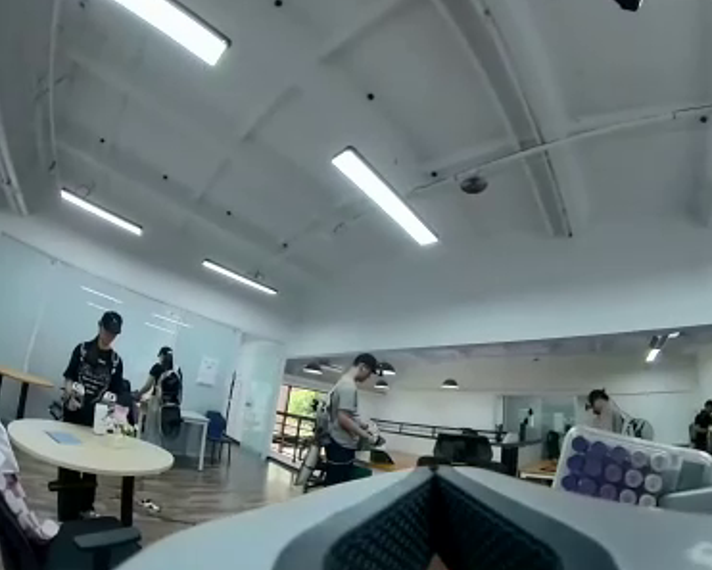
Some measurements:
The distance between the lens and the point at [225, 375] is 510 centimetres.
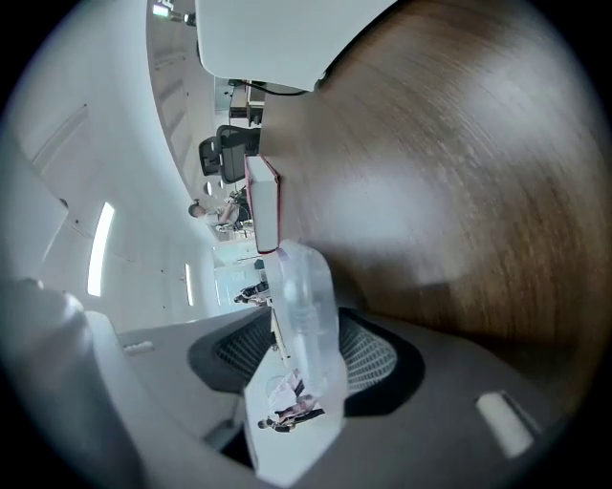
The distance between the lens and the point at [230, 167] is 111 centimetres.
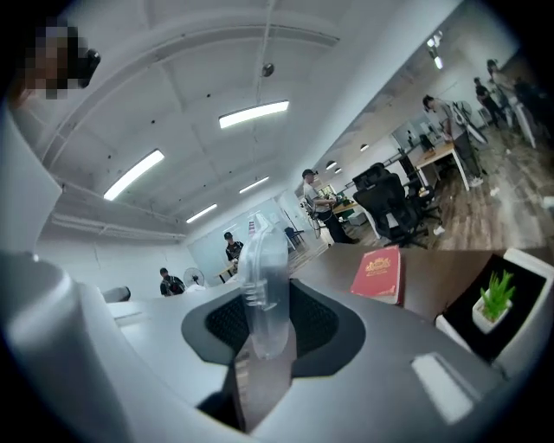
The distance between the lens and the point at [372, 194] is 115 centimetres.
